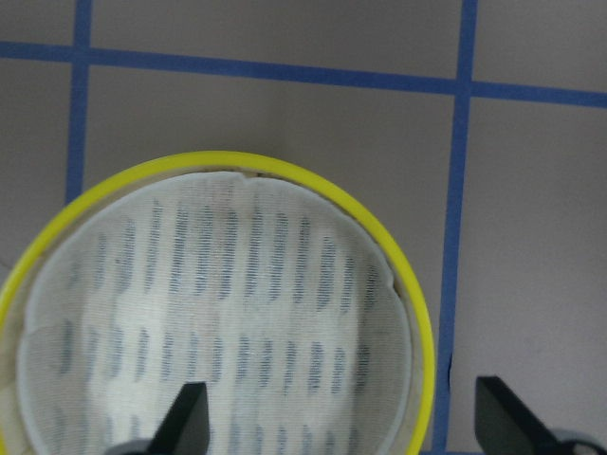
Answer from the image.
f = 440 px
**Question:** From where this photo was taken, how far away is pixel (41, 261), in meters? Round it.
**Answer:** Close to 0.23 meters.

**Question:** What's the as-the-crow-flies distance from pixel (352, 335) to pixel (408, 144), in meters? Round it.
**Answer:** About 0.12 meters apart.

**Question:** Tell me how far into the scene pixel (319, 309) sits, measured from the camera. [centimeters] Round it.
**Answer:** The camera is 25 centimeters from pixel (319, 309).

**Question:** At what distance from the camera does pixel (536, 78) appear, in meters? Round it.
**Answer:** It's about 0.28 meters away.

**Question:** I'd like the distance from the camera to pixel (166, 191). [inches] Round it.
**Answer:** I'd estimate 9 inches.

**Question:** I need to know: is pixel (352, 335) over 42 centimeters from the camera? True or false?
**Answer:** False

